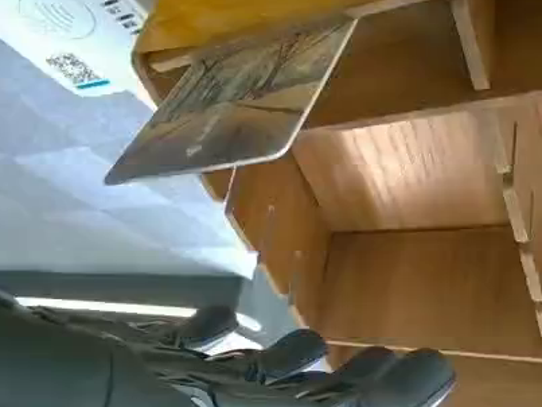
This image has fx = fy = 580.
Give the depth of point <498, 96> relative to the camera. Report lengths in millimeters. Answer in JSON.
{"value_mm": 139}

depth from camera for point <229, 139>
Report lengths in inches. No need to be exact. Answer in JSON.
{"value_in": 5}

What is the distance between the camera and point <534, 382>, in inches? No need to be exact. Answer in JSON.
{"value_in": 8}

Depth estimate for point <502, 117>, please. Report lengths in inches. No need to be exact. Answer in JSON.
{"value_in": 6}

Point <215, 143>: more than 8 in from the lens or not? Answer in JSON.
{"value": false}

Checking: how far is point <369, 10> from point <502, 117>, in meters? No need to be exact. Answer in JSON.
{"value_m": 0.05}

